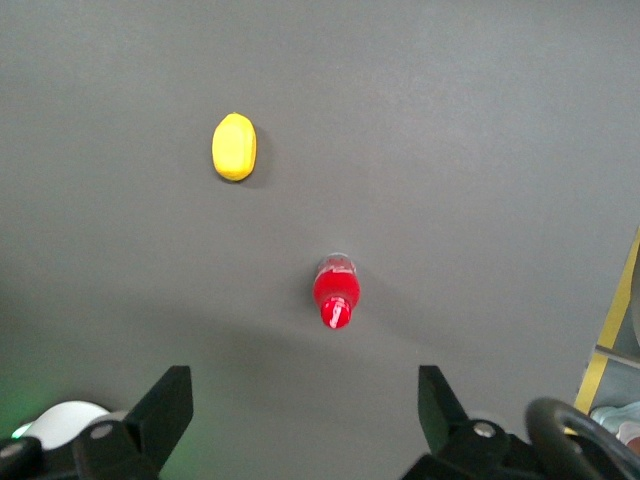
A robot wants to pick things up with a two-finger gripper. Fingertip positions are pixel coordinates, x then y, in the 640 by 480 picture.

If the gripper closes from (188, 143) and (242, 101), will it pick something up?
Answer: No

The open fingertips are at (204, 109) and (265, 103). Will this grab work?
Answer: No

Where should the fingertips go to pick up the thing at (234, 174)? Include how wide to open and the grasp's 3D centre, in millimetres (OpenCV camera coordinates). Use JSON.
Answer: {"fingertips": [[210, 150], [266, 148]], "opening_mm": 72, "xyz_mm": [-111, -117, 495]}

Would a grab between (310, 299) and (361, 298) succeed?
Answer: Yes

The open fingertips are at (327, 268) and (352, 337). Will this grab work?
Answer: Yes

